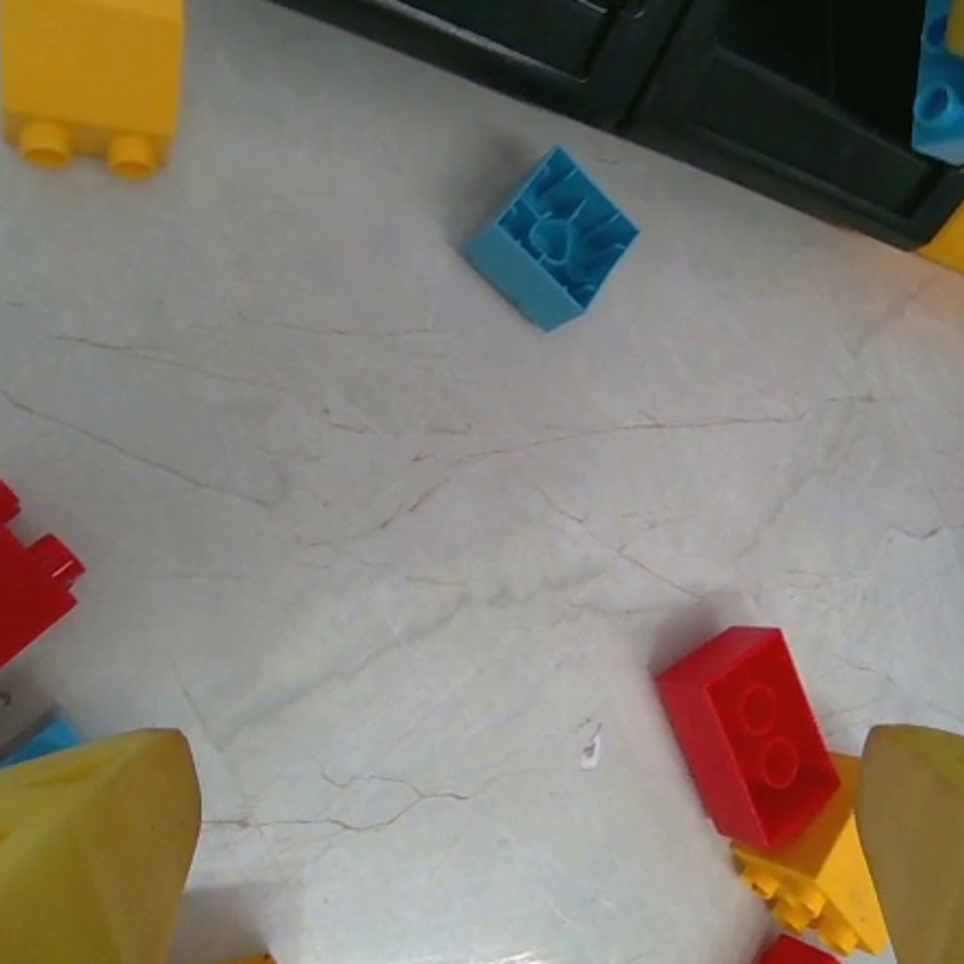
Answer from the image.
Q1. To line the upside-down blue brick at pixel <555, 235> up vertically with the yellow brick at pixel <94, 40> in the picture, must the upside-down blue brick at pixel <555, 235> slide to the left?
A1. yes

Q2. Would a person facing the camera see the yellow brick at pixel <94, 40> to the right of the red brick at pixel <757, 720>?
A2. yes

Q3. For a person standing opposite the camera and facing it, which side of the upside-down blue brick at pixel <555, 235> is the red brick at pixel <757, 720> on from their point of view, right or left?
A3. left

